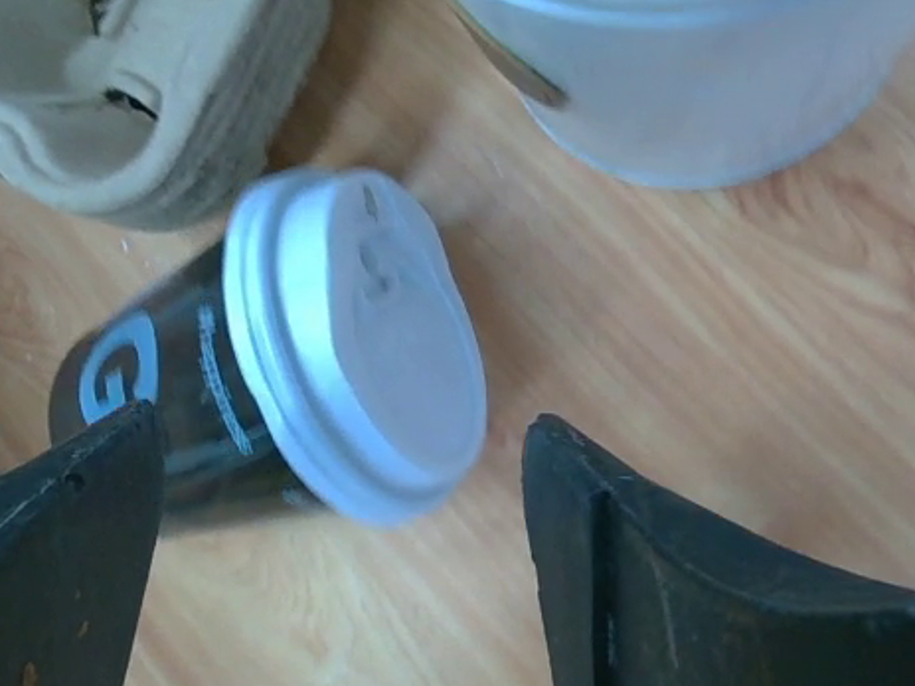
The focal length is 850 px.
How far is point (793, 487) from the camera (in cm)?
22.1
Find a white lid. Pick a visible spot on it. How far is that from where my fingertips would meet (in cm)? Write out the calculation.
Where the fingertips would meet: pixel (340, 426), depth ≈ 14.9 cm
White lid: pixel (350, 333), depth ≈ 18.0 cm
Ahead = object depth − fingertip depth = 18.0 − 14.9 = 3.1 cm
Right of the fingertips ≈ 0.1 cm
Down from the fingertips ≈ -1.6 cm
Total distance = √(ahead² + right² + down²) = √(3.1² + 0.1² + (-1.6)²) = 3.5 cm
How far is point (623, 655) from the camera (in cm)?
8.8
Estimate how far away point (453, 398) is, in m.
0.20
